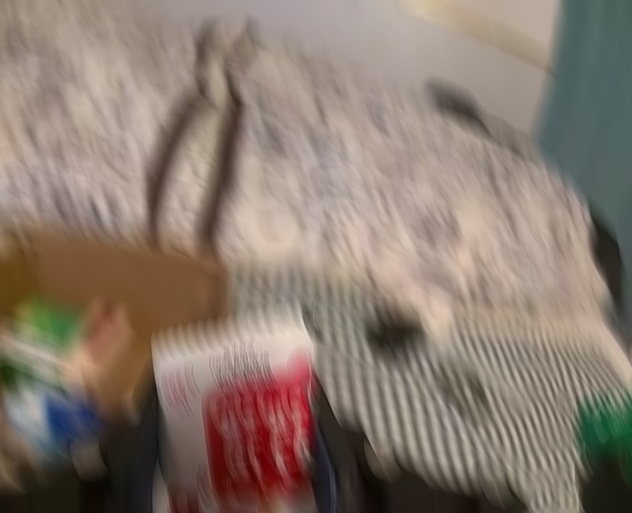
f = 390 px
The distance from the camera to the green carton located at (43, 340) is 280 mm.
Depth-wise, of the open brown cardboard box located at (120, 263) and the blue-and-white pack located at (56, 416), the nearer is the blue-and-white pack.
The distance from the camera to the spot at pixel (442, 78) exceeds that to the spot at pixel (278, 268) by 631 mm.
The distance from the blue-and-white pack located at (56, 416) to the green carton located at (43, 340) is 93 mm.
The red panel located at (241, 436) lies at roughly 90 mm from the camera.
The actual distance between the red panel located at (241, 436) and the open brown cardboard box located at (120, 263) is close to 305 mm.
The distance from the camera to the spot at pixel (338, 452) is 81 mm.
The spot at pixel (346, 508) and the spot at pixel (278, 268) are 493 mm apart.
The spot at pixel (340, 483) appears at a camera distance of 71 mm.
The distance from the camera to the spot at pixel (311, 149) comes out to 635 mm.
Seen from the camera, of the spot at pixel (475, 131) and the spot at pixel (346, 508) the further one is the spot at pixel (475, 131).
